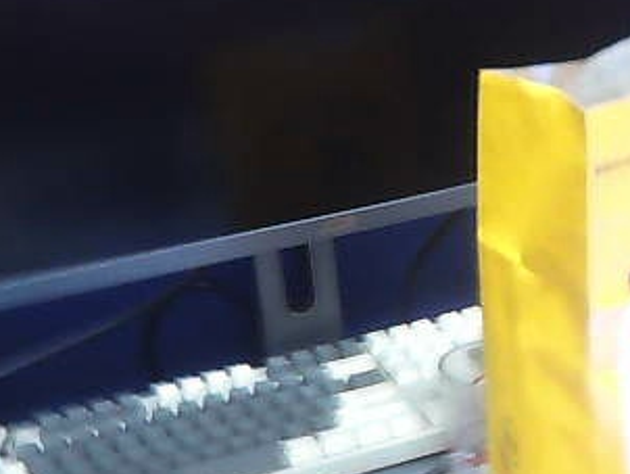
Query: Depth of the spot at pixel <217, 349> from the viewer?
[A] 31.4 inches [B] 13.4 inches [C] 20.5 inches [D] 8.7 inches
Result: A
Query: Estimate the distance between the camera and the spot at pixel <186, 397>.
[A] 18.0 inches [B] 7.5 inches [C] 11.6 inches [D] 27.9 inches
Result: D
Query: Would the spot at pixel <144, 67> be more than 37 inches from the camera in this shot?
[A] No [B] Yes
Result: A
